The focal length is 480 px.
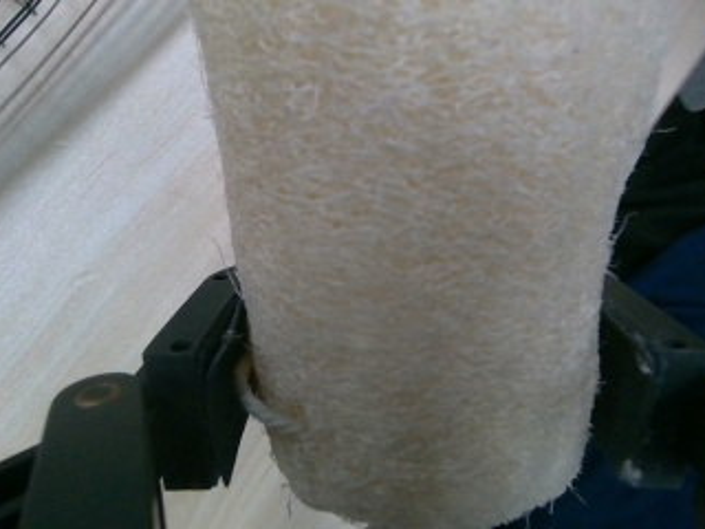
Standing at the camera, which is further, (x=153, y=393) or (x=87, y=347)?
(x=87, y=347)

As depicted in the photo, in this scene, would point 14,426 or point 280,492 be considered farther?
point 280,492

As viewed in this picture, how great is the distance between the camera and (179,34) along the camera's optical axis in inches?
6.30

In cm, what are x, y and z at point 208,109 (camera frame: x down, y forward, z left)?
(-5.4, 16.6, 5.0)

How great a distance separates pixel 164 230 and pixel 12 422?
0.262 feet

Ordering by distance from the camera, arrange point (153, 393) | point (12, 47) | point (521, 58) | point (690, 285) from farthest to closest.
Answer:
point (690, 285), point (12, 47), point (153, 393), point (521, 58)

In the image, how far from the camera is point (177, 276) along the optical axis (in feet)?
0.553

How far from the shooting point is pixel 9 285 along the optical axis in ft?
0.504

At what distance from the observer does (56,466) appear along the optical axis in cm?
5.2

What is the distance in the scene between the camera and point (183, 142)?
16.4cm

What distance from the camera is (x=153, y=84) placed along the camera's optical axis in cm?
15.9

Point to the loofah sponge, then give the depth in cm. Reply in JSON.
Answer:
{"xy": [421, 252], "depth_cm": 4.7}

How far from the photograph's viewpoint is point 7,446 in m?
0.159

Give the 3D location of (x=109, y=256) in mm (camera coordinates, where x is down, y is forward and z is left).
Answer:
(-3, 161, 82)

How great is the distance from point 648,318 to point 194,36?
15.8 cm

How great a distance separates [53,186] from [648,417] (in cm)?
17.0

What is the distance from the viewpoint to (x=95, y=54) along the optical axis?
0.503 ft

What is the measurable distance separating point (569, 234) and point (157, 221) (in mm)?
146
